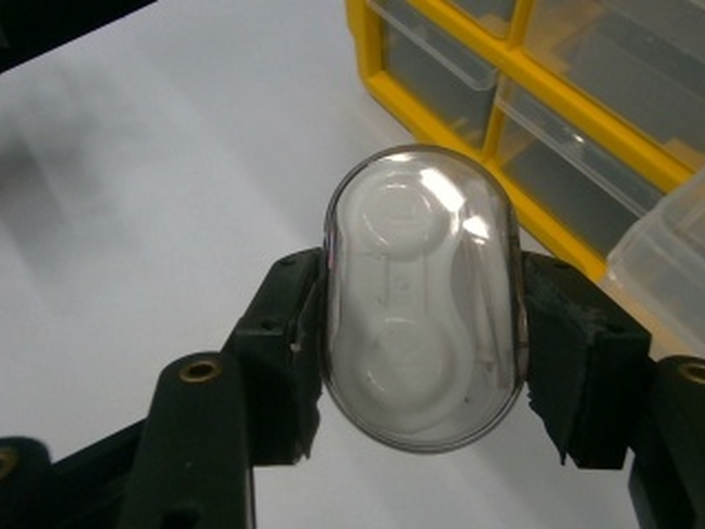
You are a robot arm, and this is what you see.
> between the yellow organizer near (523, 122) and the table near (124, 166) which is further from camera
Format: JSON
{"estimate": "table"}
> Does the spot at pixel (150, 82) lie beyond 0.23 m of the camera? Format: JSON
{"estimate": true}
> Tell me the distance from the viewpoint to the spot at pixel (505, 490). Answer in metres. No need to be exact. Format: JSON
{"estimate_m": 0.26}
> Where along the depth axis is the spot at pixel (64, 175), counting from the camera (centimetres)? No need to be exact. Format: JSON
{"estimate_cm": 40}
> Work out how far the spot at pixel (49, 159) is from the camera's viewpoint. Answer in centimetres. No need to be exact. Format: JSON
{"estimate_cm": 41}
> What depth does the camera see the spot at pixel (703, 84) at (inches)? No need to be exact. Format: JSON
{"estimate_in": 7}
